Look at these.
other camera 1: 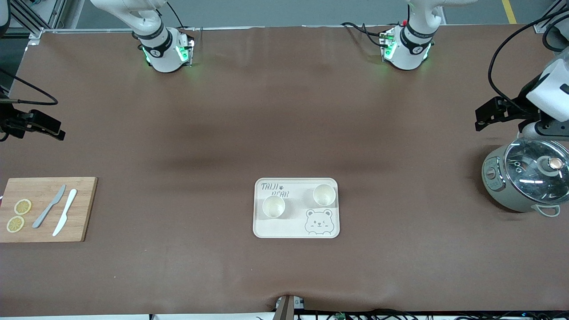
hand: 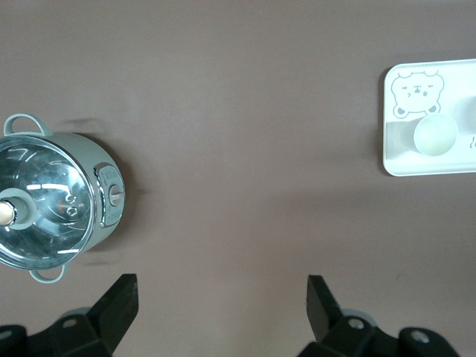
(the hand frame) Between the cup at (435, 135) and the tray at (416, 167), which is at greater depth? tray
